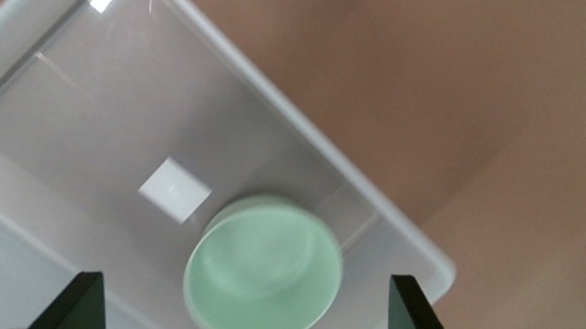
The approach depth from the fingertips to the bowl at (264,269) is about 24.4 centimetres.
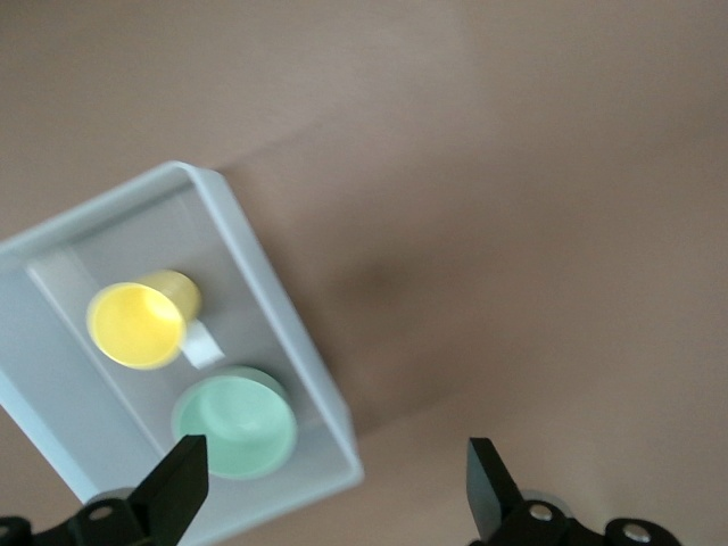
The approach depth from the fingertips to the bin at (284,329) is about 22.1 centimetres.
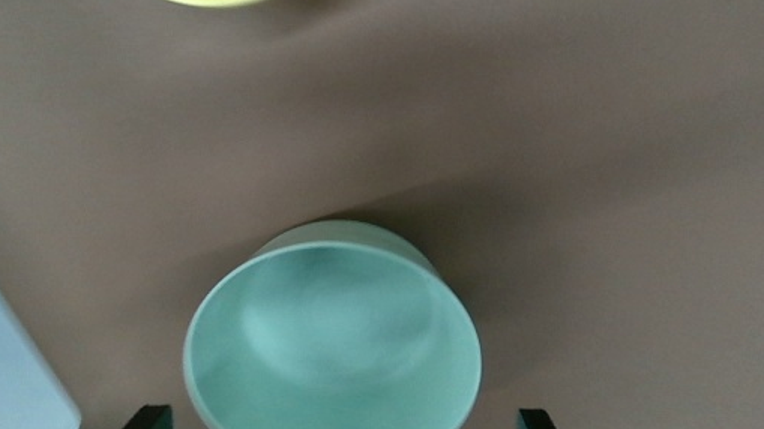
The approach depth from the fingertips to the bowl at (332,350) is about 12.5 centimetres.
